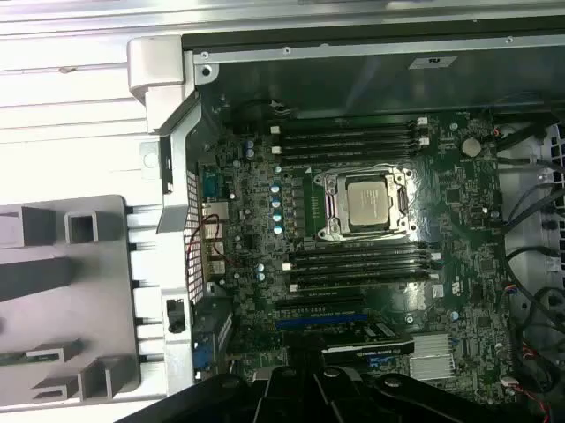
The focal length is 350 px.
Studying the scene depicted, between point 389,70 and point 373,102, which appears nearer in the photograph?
point 389,70

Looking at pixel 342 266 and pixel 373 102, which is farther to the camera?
pixel 342 266

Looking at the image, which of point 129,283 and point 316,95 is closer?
point 316,95

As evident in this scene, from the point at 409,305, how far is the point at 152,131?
0.291 metres

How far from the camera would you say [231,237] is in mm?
354

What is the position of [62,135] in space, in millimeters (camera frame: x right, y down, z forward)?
(-237, -88, 375)

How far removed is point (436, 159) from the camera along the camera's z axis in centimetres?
36.2

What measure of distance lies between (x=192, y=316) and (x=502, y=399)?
34.3 cm

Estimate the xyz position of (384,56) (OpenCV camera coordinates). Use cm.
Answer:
(6.5, -10.1, 21.9)

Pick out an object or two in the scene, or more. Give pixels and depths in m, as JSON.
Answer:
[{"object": "CPU", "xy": [366, 201], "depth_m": 0.352}]

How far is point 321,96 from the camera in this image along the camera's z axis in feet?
1.000

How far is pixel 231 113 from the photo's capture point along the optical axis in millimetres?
324

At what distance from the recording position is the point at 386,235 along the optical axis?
14.00 inches

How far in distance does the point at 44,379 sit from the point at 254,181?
29.5 cm

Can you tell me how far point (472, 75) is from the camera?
269mm

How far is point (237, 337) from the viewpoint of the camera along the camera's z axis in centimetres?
34.8

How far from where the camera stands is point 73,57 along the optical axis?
0.378 m

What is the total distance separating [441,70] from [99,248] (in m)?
0.358
